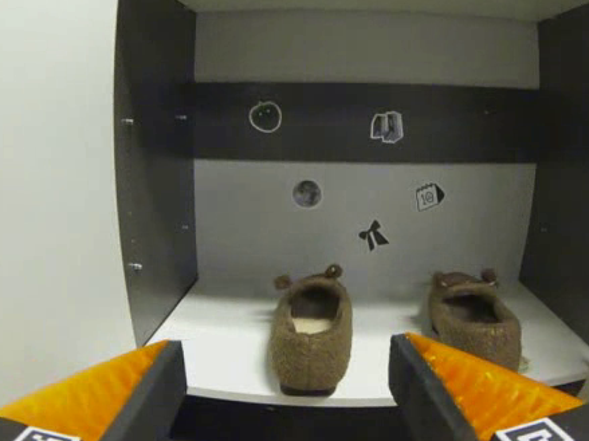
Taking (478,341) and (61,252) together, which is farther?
(478,341)

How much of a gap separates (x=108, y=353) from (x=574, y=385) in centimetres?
46.0

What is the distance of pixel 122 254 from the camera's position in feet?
1.241

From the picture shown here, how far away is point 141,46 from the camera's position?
36.8 cm

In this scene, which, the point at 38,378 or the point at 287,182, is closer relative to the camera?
the point at 38,378

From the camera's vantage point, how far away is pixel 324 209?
1.947ft

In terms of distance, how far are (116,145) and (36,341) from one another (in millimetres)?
202

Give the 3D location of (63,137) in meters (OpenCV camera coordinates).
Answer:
(-0.150, -0.056, 0.245)

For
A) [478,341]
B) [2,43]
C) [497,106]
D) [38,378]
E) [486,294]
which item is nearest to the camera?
[2,43]

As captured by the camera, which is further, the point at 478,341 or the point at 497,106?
the point at 497,106

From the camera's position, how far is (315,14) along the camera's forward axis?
51.3 centimetres

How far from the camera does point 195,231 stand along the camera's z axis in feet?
2.008

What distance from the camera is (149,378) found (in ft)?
0.411

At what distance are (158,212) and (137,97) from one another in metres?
0.153

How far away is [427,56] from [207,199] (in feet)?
1.252

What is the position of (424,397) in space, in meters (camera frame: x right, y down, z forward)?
(0.039, 0.063, 0.118)

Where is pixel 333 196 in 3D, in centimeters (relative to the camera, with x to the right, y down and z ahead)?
(5.4, -3.7, 58.7)

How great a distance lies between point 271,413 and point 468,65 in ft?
2.061

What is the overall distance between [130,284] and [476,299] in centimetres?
35.2

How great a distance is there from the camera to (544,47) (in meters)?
0.485

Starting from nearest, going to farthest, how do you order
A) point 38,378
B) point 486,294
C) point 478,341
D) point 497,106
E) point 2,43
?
point 2,43 → point 38,378 → point 478,341 → point 486,294 → point 497,106

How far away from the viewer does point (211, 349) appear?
0.452m

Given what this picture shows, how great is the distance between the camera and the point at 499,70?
0.518 meters
